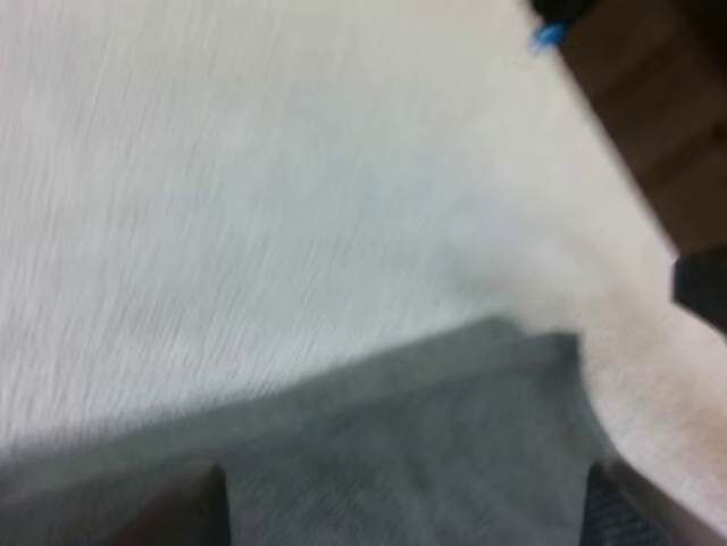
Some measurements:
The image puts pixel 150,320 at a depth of 21 centimeters.
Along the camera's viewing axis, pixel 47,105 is 22 centimeters out.
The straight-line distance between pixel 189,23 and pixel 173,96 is 4 centimeters.
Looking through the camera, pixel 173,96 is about 26 centimeters away.
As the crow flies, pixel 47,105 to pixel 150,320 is 8 centimeters.
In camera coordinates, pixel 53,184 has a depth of 21 centimeters.
